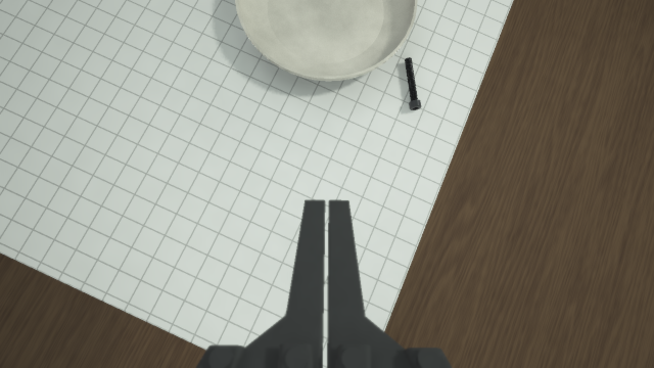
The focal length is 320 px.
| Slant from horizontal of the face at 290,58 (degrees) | 23 |
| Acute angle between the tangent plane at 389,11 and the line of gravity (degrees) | 69 |
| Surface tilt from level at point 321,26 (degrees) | 0 |
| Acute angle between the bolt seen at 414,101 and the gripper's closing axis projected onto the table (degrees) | 84 |
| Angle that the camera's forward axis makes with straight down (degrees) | 10 |
